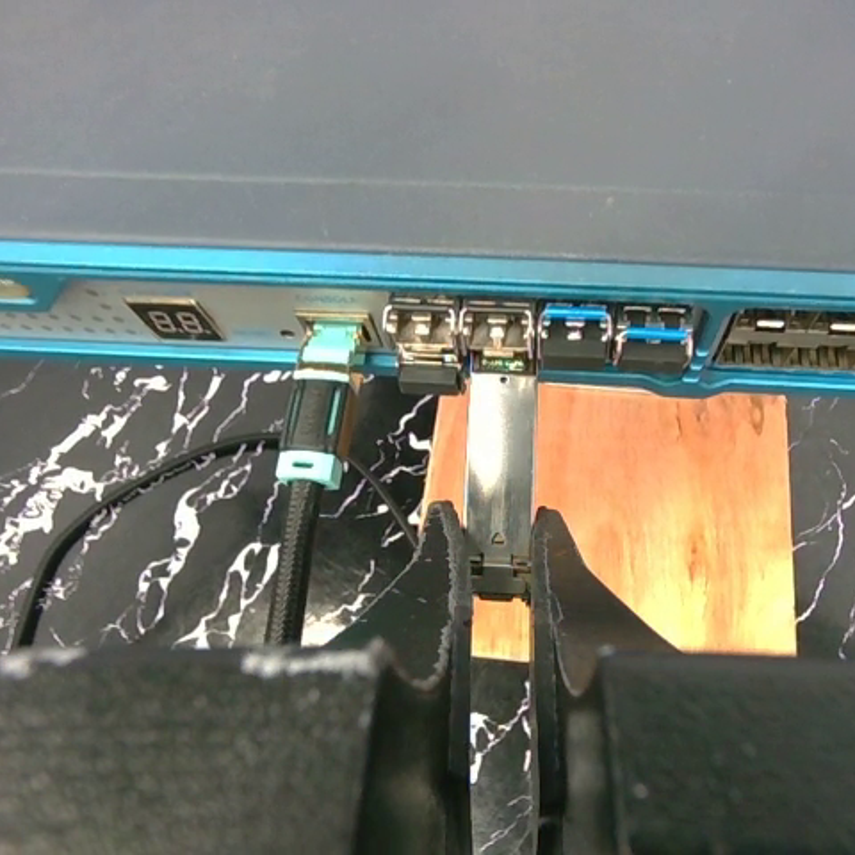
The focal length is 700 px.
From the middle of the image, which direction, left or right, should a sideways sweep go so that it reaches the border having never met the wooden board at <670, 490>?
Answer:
left
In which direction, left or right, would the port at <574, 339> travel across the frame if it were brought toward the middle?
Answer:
left
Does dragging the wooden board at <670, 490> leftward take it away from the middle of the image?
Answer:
no
